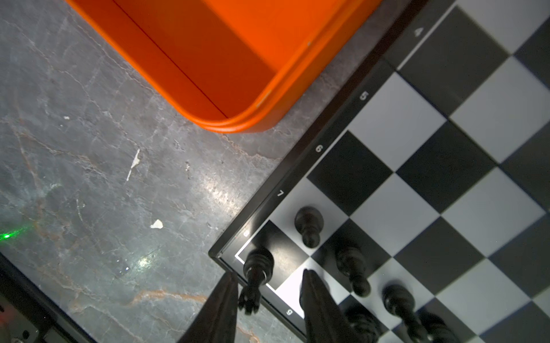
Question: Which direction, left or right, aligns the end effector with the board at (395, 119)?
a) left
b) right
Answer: b) right

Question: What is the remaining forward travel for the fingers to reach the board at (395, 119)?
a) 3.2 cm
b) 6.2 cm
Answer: a) 3.2 cm

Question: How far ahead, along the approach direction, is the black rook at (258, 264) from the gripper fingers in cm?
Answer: 1.3 cm

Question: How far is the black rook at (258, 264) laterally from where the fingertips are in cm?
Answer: left 0.5 cm

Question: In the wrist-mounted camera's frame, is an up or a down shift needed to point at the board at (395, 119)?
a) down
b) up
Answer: b) up

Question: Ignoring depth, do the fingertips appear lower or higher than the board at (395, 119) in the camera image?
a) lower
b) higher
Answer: a) lower

